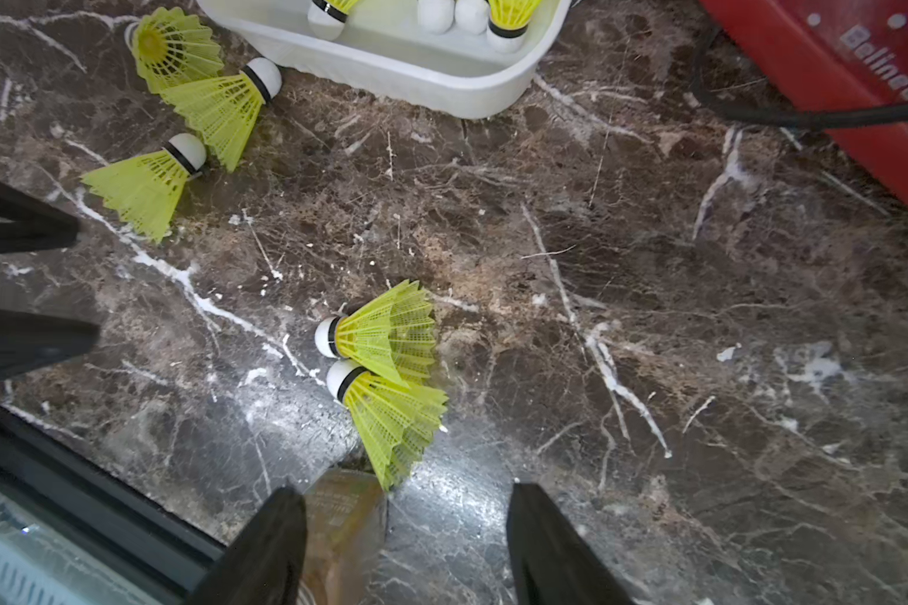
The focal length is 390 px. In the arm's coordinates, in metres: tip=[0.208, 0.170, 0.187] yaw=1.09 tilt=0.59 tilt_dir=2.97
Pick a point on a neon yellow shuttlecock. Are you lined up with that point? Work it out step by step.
Neon yellow shuttlecock: pixel (137, 185)
Where the gripper would land: (461, 387)
Offset right in the picture ~ -0.228 m
Offset up in the picture ~ 0.130 m
Picture right, in the arm's axes = (cos(yaw), sin(yaw)) = (cos(1.09), sin(1.09)) = (0.462, 0.887)
Picture up, in the arm's axes = (-sin(yaw), cos(yaw)) = (-0.887, 0.462)
Move = offset right * picture right + offset up * picture up = -0.228 * (0.462, 0.887) + 0.130 * (-0.887, 0.462) = (-0.221, -0.142) m
Goal = tip + move = (0.208, 0.170) + (-0.221, -0.142) = (-0.013, 0.028) m
Distance to move = sqrt((-0.221)**2 + (-0.142)**2) = 0.263 m
Lined up (within 0.02 m)? 0.263 >= 0.02, so no
